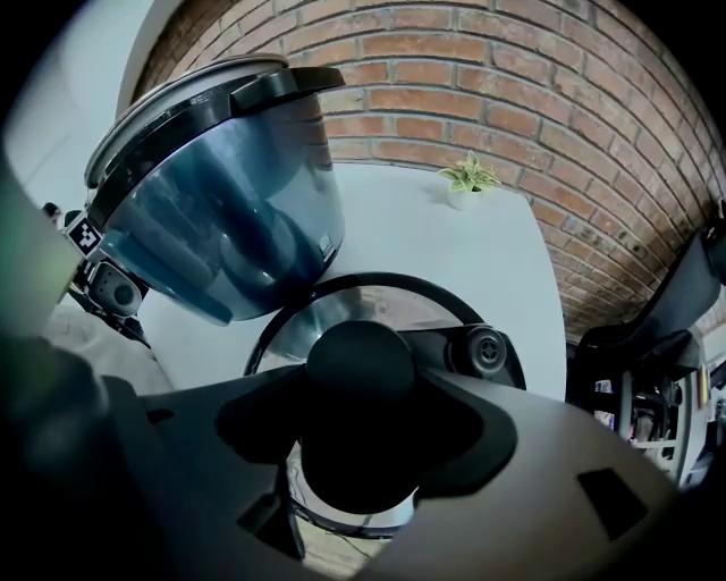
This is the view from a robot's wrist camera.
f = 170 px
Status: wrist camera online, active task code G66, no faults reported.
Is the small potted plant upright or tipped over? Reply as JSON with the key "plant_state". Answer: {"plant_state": "upright"}
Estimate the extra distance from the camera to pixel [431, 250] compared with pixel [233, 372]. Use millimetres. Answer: about 76 millimeters
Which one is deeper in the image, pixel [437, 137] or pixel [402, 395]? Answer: pixel [437, 137]
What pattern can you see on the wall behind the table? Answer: Rows of reddish bricks
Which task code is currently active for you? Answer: The active task code is G66.
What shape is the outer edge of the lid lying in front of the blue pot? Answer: The lid's outer edge is round.
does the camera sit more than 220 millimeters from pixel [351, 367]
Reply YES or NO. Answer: NO
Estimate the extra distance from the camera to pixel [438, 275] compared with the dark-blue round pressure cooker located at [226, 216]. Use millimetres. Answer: about 112 millimeters
